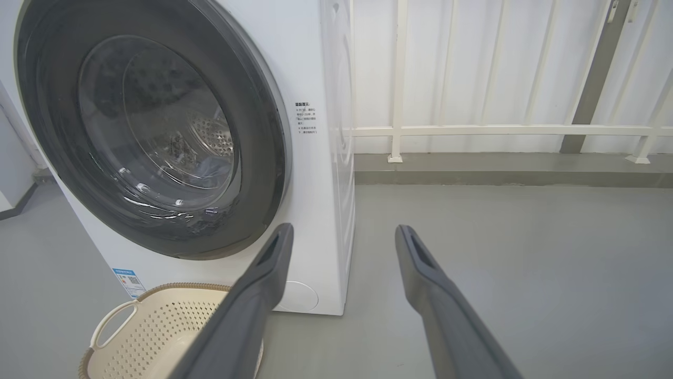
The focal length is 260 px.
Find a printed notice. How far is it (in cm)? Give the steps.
Location: (305, 116)
Edges: (305, 102), (306, 134)
Span in the image = sqrt((306 - 305)^2 + (134 - 102)^2) = 32 px
Real span ≈ 4.6 cm
Distance from the camera = focal length * real span / span in the image = 260 * 4.6 / 32 = 37.4 cm
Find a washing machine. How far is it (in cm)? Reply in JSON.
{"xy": [181, 95], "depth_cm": 43.8}
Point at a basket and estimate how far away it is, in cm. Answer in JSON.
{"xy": [139, 354], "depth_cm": 50.6}
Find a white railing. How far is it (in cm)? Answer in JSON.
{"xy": [501, 129], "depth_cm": 113.3}
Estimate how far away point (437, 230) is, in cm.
89.3
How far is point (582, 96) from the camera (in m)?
1.081
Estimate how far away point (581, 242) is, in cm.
78.2
